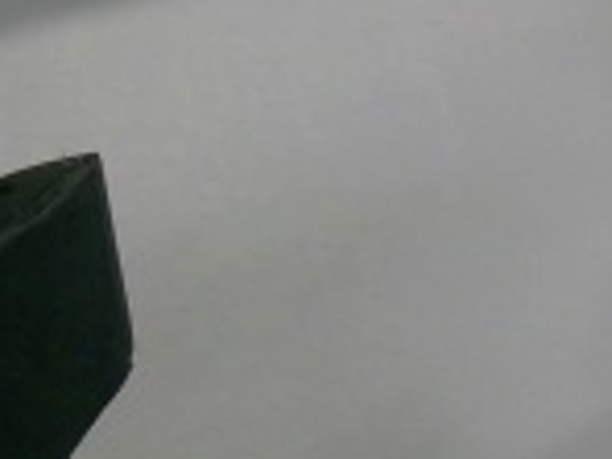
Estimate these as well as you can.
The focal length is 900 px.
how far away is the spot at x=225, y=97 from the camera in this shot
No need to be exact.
Maybe 20 centimeters.

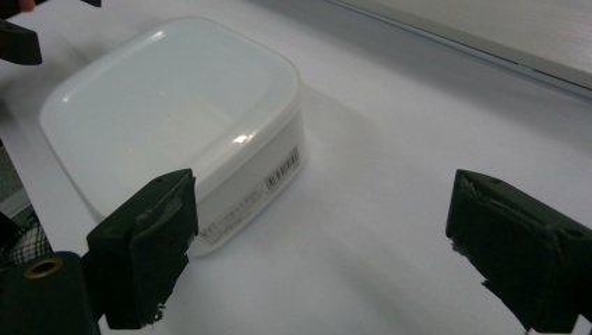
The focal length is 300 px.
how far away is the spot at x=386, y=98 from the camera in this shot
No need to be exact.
Maybe 22 centimeters.

